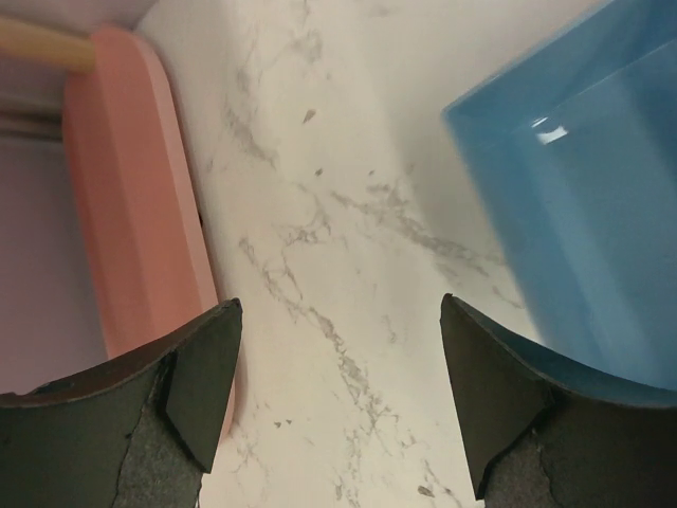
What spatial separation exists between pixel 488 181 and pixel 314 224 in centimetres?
11.8

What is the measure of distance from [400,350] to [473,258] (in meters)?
0.074

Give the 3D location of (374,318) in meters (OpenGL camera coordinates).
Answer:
(0.019, -0.039, -0.262)

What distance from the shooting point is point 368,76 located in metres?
0.246

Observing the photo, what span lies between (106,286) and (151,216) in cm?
11.6

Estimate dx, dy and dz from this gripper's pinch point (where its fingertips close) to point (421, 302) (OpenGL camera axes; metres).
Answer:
(0.047, -0.009, -0.093)

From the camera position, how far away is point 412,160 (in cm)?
23.5

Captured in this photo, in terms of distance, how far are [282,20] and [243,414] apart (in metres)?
0.306

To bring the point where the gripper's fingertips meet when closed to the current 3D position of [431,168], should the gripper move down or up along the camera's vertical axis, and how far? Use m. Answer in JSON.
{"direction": "up", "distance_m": 0.067}

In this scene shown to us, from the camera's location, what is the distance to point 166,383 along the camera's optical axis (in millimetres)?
86

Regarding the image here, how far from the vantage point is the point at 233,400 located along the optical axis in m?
0.337

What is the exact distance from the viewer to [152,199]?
0.341 meters

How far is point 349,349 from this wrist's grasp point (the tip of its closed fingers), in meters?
0.134

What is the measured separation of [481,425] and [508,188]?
0.135 meters

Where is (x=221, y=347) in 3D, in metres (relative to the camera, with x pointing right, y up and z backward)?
(-0.037, -0.028, -0.124)

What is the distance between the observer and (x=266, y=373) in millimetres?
328

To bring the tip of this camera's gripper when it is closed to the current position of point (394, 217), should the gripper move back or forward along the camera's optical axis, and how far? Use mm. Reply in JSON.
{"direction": "forward", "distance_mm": 97}

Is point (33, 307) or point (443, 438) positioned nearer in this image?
point (443, 438)

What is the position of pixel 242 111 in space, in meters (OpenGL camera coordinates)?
(-0.076, 0.108, -0.311)

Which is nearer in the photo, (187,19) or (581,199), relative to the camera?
(581,199)

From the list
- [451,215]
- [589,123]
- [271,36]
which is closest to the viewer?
[589,123]

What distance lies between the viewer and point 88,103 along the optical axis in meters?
0.387

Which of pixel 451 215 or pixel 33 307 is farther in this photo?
pixel 33 307

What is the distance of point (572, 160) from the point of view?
18.9 centimetres

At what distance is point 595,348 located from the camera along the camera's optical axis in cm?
19.2

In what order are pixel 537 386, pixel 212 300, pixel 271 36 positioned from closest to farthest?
pixel 537 386 → pixel 271 36 → pixel 212 300

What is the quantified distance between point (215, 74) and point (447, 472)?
326 mm
